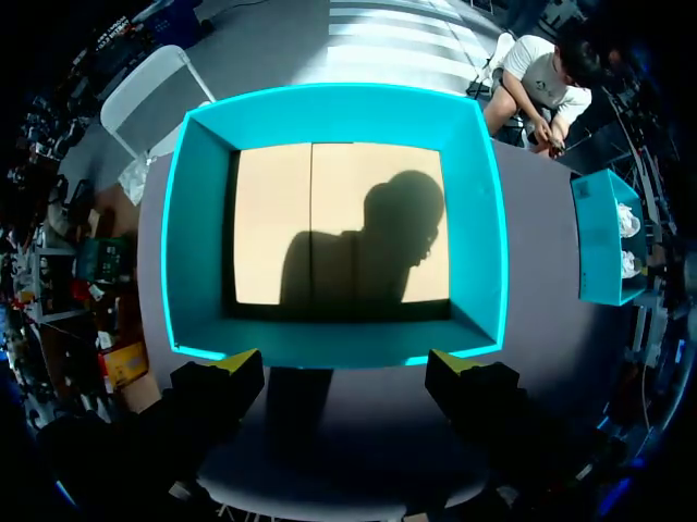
Question: From where the camera is, is the surface at (x=438, y=235) the more distant one compared to the surface at (x=472, y=141)? Write 1 for yes and 0 for no.
Answer: 1

Question: Please compute the straight-line distance between the surface at (x=430, y=281) and the surface at (x=472, y=141). Give it in cm. Leave out the unit.
Answer: 21.0

Question: If I'm looking through this camera, how far away is the surface at (x=380, y=415)? Give it in cm. Leave out the unit.
Answer: 34.0

Question: What is the distance between the camera and the surface at (x=537, y=236)? Give it in cm. Leave out the unit.
Answer: 34.1

